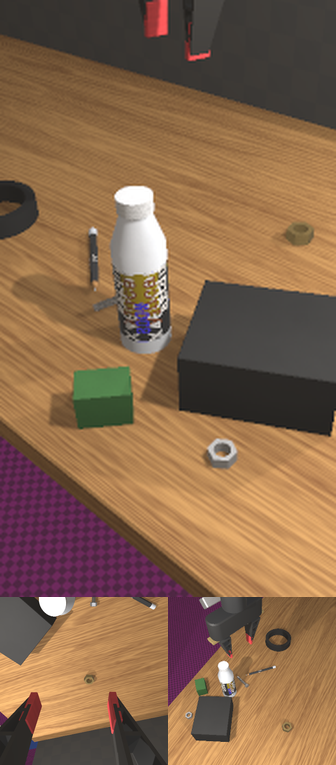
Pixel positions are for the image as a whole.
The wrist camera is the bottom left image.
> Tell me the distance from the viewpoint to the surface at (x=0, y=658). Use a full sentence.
From the viewpoint of this photo, the surface at (x=0, y=658) is 35.8 centimeters away.
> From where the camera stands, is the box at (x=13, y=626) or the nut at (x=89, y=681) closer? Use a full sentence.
Checking the box at (x=13, y=626) against the nut at (x=89, y=681), the one with less depth is the box.
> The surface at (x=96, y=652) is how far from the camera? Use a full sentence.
In camera coordinates, the surface at (x=96, y=652) has a depth of 35.1 centimeters.
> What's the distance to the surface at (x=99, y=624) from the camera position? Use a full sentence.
The depth of the surface at (x=99, y=624) is 30.8 centimeters.
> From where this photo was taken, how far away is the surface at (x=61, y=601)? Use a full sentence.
The surface at (x=61, y=601) has a depth from the camera of 15.1 centimeters.
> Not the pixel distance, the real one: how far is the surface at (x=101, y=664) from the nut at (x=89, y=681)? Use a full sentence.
The 3D distance between the surface at (x=101, y=664) and the nut at (x=89, y=681) comes to 6.4 centimeters.
